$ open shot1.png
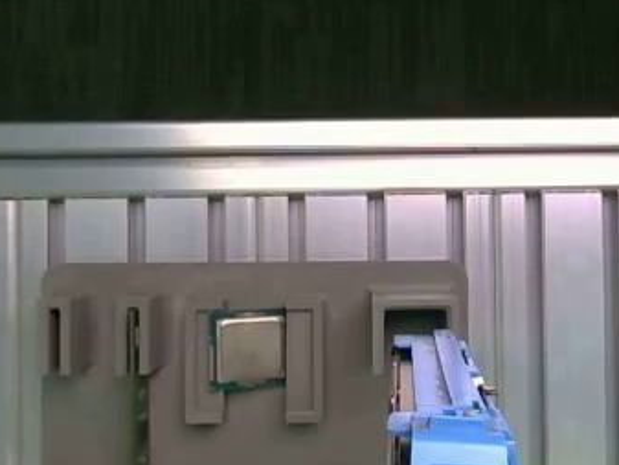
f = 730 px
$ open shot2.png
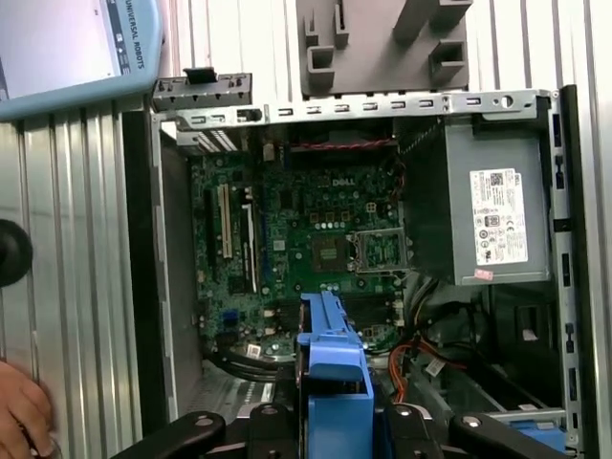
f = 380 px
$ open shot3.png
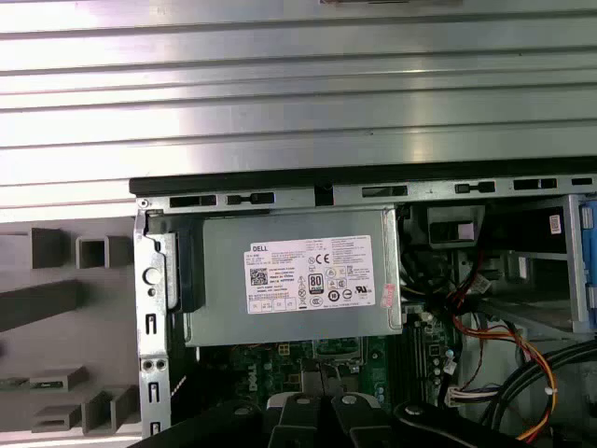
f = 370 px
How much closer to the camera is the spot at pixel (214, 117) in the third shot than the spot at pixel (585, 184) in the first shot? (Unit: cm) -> 7.5 cm.
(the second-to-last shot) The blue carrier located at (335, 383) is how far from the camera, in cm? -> 12.7 cm.
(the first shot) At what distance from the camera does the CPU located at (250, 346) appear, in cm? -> 35.1 cm.
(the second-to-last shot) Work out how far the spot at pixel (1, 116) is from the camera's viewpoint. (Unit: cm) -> 44.0 cm.
